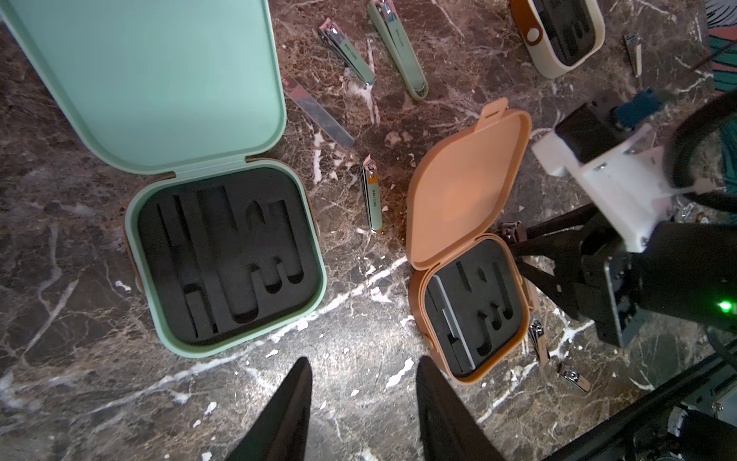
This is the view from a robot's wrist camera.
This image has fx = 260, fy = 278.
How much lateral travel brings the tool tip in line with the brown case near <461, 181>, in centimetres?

right by 7.0 centimetres

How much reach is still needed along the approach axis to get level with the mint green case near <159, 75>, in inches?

~3.7 inches

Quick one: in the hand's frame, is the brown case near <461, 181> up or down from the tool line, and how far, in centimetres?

up by 3.1 centimetres

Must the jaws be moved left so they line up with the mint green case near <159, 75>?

yes

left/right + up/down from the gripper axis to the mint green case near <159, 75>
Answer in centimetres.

left by 10.7 centimetres, up by 9.2 centimetres

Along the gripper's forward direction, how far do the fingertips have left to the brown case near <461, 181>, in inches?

~4.4 inches

